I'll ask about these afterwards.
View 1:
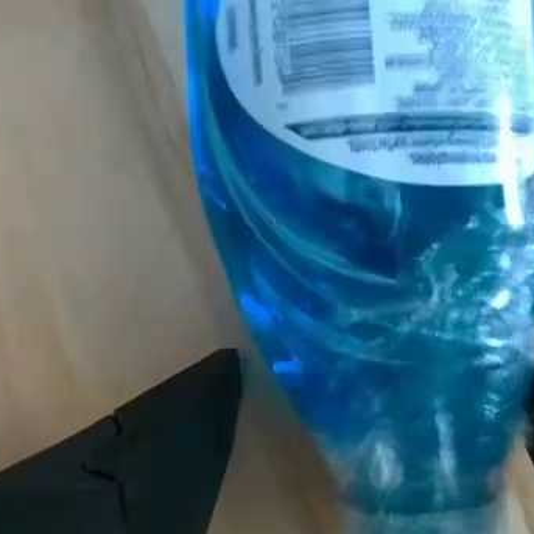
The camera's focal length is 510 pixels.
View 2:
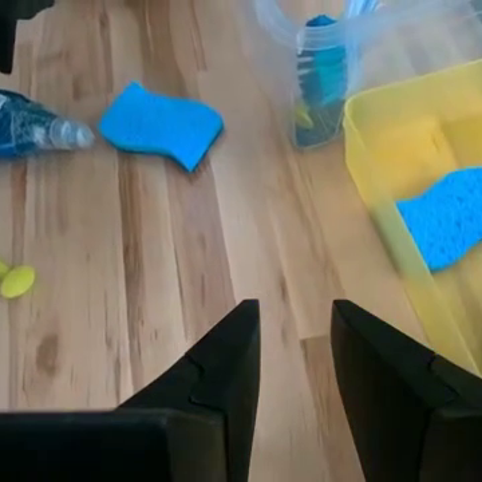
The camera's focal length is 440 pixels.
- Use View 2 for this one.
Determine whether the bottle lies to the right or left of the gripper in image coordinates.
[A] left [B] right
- [A] left
